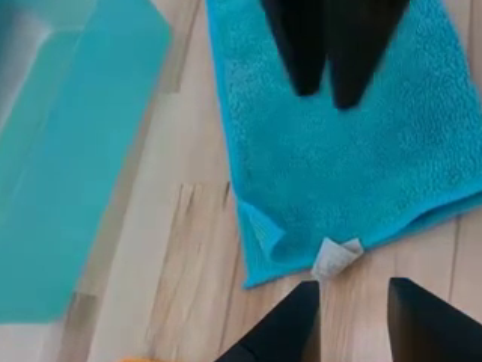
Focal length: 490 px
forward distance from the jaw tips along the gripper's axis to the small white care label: 0.133 meters
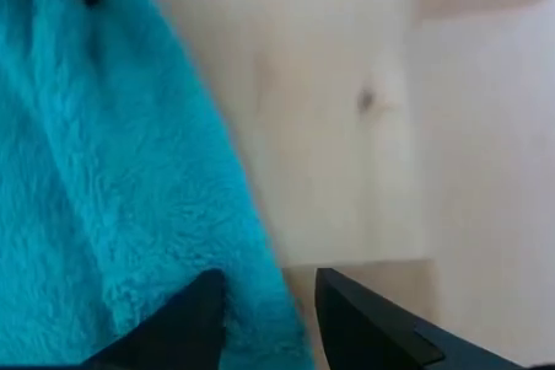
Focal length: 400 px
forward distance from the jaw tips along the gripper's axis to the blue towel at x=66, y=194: 0.020 meters
